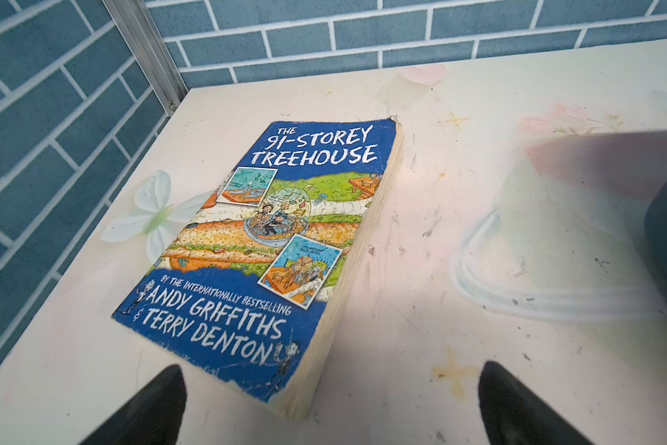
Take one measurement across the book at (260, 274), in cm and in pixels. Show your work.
True size ~ 19.2 cm
Edge pixels: (205, 371), (348, 122)
Apparent size = sqrt((348 - 205)**2 + (371 - 122)**2) = 287 px
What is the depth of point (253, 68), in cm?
44.0
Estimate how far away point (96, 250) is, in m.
0.255
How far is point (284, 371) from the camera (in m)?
0.139
